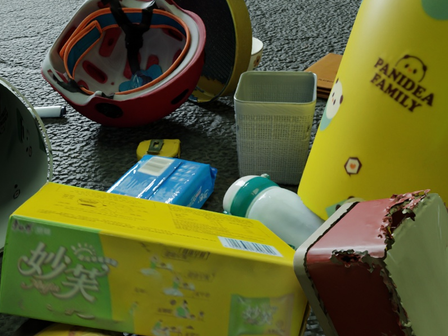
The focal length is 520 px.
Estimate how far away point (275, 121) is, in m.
0.582
